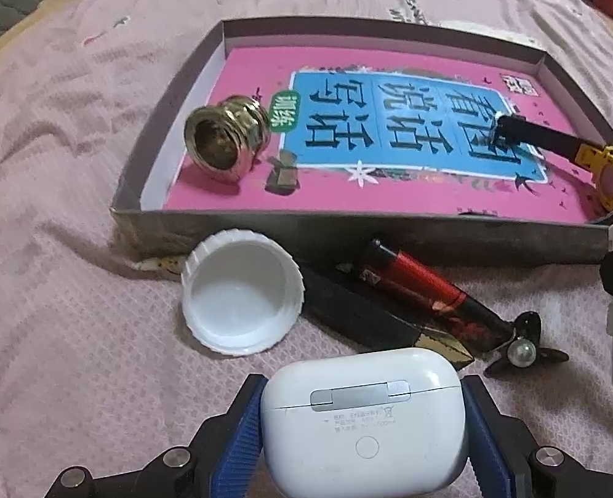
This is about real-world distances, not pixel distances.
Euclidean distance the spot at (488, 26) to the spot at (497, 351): 426 mm.
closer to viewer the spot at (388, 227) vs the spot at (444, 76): The spot at (388, 227).
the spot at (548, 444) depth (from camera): 126 mm.
